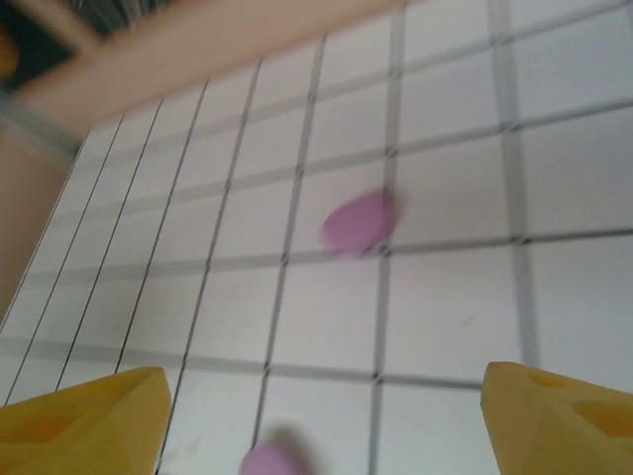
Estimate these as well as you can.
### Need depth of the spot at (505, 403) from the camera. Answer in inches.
around 3.2 in

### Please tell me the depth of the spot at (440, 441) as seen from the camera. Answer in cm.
around 24.8 cm

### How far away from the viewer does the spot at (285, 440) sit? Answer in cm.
around 29.7 cm

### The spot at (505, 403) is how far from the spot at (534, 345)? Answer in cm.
around 19.2 cm

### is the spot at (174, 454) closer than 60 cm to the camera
yes

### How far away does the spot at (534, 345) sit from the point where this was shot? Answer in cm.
around 24.4 cm

